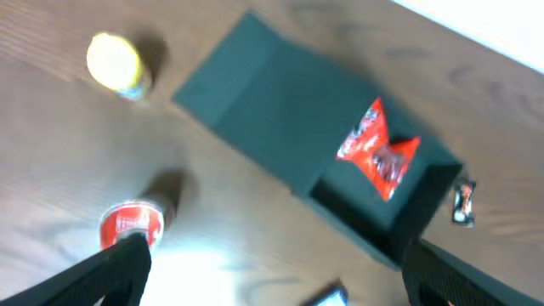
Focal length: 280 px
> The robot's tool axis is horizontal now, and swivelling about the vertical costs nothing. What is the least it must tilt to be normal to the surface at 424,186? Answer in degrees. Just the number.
1
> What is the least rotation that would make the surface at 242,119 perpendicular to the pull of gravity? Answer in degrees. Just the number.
8
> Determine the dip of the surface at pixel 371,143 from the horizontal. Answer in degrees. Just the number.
22
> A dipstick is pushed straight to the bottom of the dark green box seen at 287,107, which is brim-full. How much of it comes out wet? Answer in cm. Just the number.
7.3
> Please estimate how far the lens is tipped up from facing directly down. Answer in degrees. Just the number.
11
